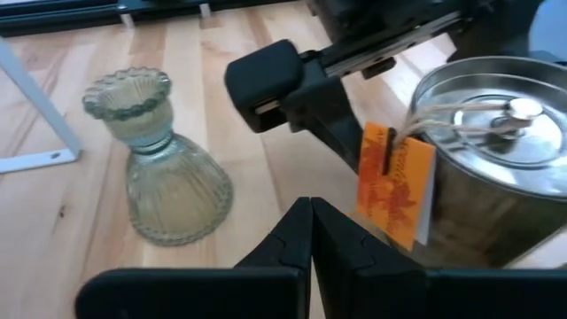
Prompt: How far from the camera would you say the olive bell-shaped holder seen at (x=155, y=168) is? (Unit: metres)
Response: Looks like 0.16 m.

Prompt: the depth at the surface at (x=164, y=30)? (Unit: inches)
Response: Maybe 16 in.

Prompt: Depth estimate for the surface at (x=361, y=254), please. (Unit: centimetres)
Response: 6 cm or so.

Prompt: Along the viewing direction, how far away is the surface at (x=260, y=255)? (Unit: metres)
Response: About 0.06 m.

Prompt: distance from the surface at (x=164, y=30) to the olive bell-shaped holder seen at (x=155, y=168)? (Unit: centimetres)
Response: ~33 cm

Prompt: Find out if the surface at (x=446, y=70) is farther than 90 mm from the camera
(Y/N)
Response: Y

